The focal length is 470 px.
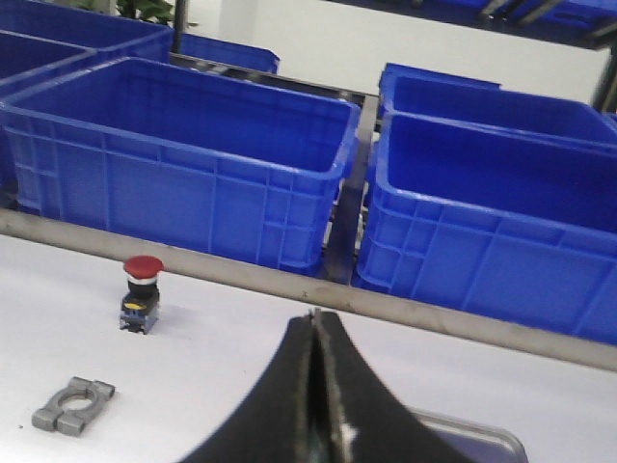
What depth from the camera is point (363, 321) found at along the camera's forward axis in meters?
0.596

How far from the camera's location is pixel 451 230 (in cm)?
54.3

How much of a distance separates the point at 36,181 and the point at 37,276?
0.420 ft

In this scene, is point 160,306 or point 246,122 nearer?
point 160,306

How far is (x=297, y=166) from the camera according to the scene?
868mm

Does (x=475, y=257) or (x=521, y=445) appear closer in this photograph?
(x=521, y=445)

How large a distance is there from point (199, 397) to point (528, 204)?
2.118 feet

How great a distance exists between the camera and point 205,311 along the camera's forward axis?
22.04 inches

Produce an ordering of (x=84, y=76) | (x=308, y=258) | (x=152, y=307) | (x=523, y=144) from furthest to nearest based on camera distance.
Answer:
(x=523, y=144) > (x=84, y=76) > (x=308, y=258) > (x=152, y=307)

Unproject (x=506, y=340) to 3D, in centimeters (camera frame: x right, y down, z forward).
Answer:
(24.9, 14.9, 59.3)

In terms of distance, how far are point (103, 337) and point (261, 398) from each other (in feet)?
1.533

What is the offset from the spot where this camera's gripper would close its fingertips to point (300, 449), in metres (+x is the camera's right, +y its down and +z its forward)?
(-0.004, -0.001, -0.052)

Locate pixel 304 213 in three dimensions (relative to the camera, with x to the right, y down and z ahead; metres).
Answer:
(-0.002, -0.008, 0.570)

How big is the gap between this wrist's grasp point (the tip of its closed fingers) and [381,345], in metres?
0.462

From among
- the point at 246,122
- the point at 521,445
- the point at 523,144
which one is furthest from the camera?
the point at 246,122

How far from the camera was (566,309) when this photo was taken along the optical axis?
569 mm

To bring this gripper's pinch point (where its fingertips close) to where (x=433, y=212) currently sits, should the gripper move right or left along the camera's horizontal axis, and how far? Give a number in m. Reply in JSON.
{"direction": "right", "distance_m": 0.141}

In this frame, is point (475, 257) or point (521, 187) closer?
point (475, 257)

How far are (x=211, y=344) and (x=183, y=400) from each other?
83 millimetres

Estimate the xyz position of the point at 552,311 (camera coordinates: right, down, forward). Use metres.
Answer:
(0.296, 0.109, 0.574)

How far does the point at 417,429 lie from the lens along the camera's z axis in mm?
68

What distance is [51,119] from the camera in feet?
1.849

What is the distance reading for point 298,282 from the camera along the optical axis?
0.608m

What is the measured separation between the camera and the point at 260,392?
0.263ft

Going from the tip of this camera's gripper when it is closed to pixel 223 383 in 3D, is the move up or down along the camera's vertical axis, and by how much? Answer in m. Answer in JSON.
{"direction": "down", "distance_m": 0.125}

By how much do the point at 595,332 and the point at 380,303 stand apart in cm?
25.8

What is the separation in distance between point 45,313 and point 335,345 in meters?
0.507
